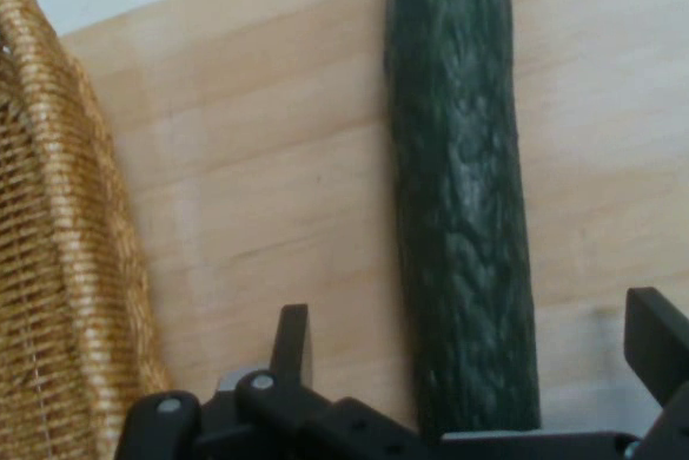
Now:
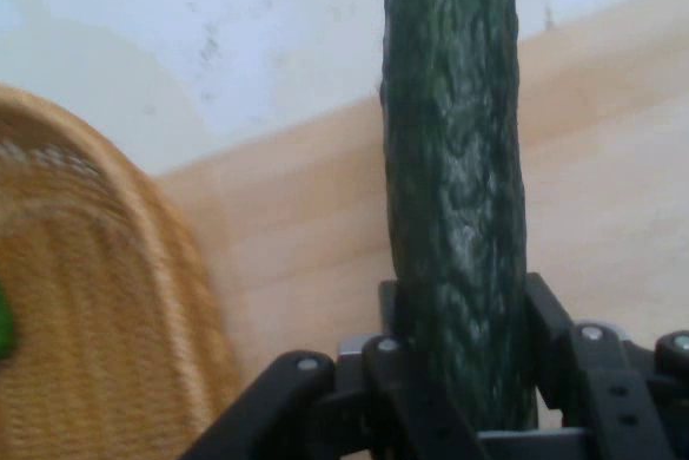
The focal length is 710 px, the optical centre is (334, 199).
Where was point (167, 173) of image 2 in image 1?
[74, 32]
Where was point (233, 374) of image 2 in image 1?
[146, 278]
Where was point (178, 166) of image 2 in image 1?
[89, 23]
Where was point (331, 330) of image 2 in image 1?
[284, 232]
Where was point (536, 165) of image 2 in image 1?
[567, 14]
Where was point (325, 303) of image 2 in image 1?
[277, 197]
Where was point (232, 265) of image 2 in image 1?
[154, 149]
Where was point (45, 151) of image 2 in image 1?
out of view
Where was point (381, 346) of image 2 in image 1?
on the gripper
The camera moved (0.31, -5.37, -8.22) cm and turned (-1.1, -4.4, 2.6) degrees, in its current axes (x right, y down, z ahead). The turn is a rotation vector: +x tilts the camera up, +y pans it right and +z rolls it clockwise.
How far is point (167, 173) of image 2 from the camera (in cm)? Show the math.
Match in image 1: (74, 32)
Lens distortion: small
Without the rotation = (74, 32) rotated by (1.1, 4.4, -2.6) degrees = (126, 32)
Shift in y = 32 − 173 = -141 px
Pixels from centre = 32 − 199 = -167 px
Depth = (focal length × move down − pixels from centre × move ahead) / shift = (710 × (-5.37) − (-167) × (-8.22)) / (-141) = (-3812.7 − 1372.74) / (-141) = -5185.44 / (-141) = 36.8 cm
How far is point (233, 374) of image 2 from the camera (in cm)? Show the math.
Match in image 1: (146, 278)
Lens distortion: small
Without the rotation = (146, 278) rotated by (1.1, 4.4, -2.6) degrees = (207, 270)
Shift in y = 270 − 374 = -104 px
Pixels from centre = 270 − 199 = 71 px
Depth = (focal length × move down − pixels from centre × move ahead) / shift = (710 × (-5.37) − 71 × (-8.22)) / (-104) = (-3812.7 − (-583.62)) / (-104) = -3229.08 / (-104) = 31.0 cm
